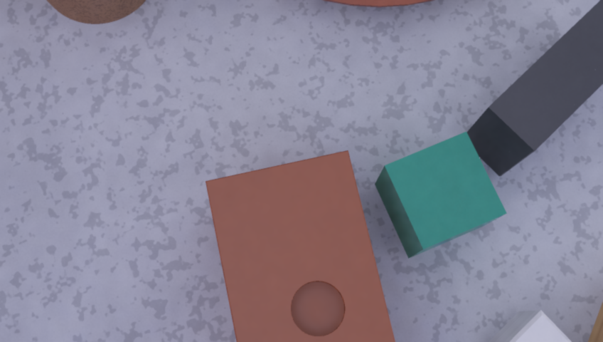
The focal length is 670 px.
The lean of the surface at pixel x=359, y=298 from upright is 90 degrees.
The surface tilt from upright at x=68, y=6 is 4 degrees.
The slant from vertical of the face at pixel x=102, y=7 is 4 degrees.
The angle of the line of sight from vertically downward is 13 degrees.
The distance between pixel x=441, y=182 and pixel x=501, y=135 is 3.5 cm.
